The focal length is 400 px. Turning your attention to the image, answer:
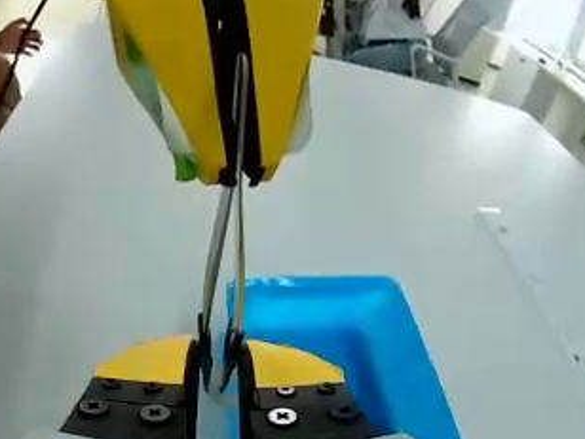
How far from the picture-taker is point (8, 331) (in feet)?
0.67

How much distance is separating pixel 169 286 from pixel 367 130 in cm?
39.1

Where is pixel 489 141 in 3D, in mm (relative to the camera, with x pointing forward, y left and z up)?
(709, -389, 135)

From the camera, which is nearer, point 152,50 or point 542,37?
point 152,50

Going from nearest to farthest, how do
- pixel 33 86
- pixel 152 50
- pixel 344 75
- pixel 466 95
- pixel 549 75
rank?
pixel 152 50, pixel 33 86, pixel 344 75, pixel 466 95, pixel 549 75

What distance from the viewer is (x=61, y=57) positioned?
18.78 inches

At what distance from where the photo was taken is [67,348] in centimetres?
21.4

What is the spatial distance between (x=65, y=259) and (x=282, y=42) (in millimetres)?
254

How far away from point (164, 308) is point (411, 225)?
0.28 metres

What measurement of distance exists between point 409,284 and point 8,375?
0.33m

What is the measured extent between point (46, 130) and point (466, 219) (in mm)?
496

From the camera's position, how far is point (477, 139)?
0.69 meters

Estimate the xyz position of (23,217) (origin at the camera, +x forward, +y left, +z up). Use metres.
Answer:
(0.270, 0.212, -0.005)

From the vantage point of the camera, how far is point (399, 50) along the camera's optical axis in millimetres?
1920

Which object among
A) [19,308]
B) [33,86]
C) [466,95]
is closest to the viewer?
[19,308]

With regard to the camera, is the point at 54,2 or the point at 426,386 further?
the point at 54,2

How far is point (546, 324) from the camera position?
0.37m

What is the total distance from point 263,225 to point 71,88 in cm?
30.5

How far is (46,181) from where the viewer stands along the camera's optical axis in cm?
30.6

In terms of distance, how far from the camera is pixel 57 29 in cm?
212.8

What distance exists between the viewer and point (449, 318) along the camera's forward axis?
34.1 centimetres

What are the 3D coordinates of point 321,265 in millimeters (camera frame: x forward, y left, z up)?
(345, -26, -39)

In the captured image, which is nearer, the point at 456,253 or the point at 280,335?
the point at 280,335
